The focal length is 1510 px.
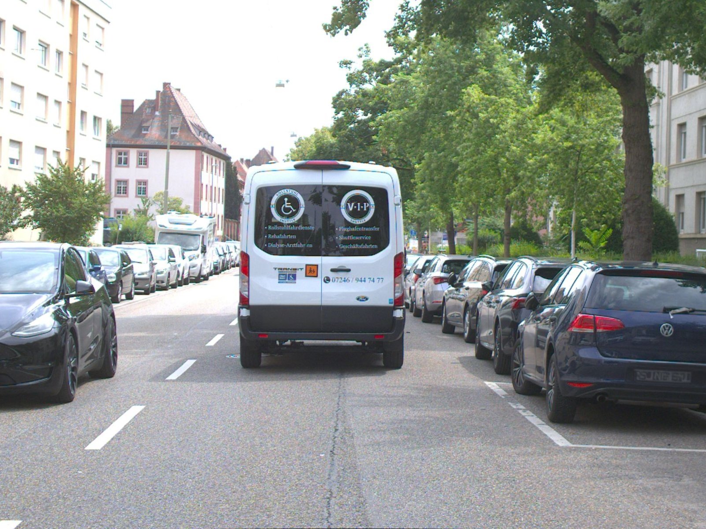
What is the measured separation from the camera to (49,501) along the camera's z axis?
9.10 metres

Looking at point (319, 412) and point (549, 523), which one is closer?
point (549, 523)

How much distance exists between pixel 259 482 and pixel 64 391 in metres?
6.50

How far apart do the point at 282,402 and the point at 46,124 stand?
65.1 meters

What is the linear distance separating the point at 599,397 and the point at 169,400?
4.34m

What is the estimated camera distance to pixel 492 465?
35.1ft

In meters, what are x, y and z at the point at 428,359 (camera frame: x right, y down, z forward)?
(1.01, 1.26, 20.28)

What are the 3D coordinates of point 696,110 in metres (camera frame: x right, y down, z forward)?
(14.57, -6.50, 64.38)

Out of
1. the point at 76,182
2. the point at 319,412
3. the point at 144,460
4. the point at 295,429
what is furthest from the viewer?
the point at 76,182

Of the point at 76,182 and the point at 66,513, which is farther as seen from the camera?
the point at 76,182

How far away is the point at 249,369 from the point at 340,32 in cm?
1501

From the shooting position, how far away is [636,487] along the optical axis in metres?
10.1

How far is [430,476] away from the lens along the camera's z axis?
10157 mm

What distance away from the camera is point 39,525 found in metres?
8.39

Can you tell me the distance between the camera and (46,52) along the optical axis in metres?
76.9

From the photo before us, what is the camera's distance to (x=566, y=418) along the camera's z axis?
13.2 meters

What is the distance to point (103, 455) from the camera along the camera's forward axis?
11.1 metres

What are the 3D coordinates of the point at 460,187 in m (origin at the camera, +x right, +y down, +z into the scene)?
(4.21, -3.01, 59.43)

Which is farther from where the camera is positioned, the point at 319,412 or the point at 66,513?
the point at 319,412

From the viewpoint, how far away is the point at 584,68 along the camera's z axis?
38.1 m

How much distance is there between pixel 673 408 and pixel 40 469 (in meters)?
5.44

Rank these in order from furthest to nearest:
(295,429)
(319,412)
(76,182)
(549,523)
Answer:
(76,182), (319,412), (295,429), (549,523)

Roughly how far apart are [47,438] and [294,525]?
4127 mm
